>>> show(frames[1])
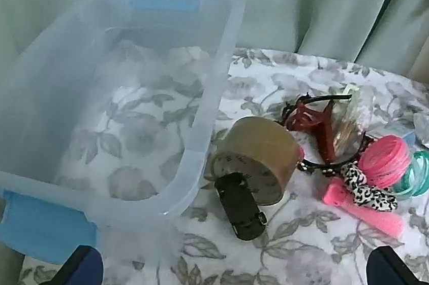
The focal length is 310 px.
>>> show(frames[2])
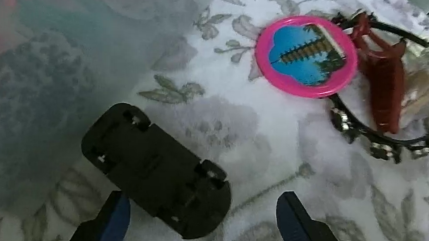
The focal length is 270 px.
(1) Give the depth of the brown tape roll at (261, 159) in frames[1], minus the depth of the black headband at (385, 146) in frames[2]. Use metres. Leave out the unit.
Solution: 0.152
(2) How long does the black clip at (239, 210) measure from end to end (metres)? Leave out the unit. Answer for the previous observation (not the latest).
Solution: 0.074
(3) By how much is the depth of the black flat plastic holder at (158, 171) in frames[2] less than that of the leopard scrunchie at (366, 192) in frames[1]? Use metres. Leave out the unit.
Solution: 0.197
